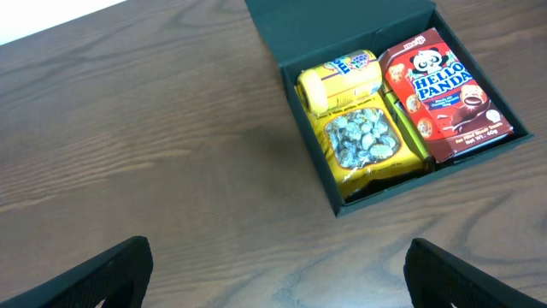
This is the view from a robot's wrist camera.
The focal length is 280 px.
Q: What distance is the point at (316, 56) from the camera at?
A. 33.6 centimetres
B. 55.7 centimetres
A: A. 33.6 centimetres
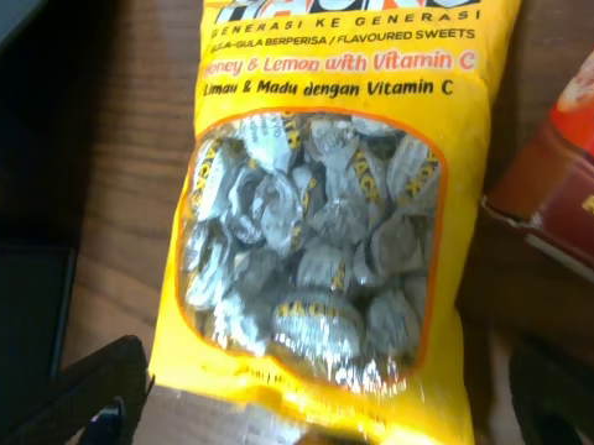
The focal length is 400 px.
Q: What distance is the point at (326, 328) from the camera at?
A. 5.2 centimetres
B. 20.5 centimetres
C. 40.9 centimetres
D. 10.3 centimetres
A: D. 10.3 centimetres
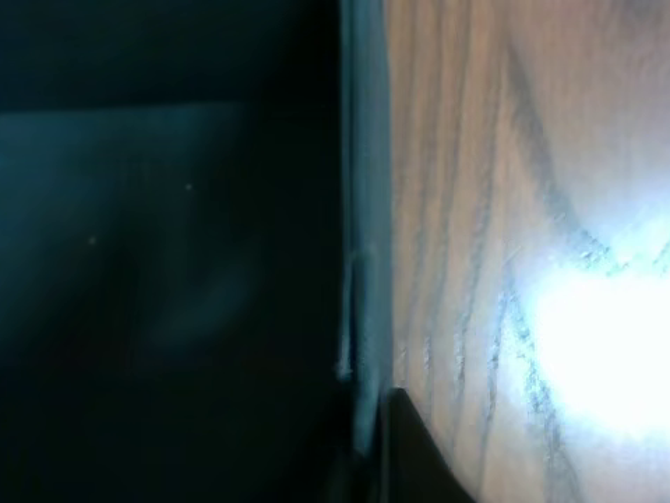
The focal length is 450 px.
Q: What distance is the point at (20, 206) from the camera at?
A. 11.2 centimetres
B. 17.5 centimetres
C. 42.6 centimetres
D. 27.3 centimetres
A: B. 17.5 centimetres
